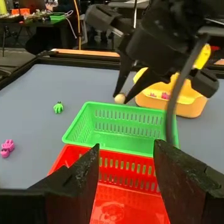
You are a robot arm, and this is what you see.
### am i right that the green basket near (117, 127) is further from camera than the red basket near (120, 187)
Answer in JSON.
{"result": true}

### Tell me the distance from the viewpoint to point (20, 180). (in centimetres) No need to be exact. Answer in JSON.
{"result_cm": 28}

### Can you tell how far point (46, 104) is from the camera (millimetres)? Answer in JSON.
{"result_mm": 452}

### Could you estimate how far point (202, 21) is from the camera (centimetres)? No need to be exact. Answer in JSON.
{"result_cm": 20}

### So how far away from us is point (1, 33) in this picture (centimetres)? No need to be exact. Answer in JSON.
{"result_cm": 340}

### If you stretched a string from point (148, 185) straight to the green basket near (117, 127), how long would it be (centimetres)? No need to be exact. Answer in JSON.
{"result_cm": 13}

